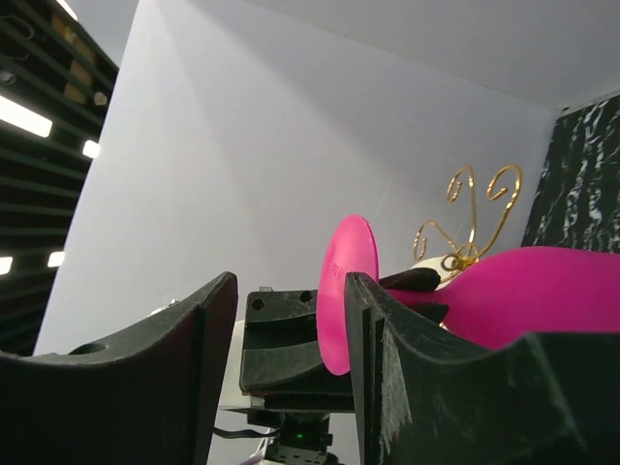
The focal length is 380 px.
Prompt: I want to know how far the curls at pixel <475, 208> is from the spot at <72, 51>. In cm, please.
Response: 268.1

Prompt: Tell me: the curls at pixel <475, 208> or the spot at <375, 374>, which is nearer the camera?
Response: spot at <375, 374>

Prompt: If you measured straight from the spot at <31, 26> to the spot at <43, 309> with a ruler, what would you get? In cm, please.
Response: 197.6

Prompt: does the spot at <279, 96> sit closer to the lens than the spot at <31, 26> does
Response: Yes

